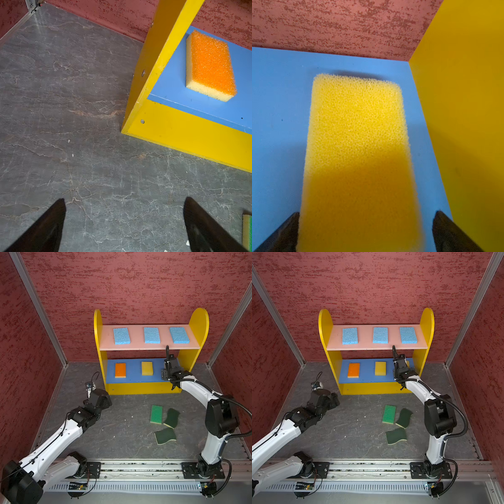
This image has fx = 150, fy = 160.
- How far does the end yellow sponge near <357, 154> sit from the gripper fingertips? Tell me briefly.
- I estimate 1.5 inches.
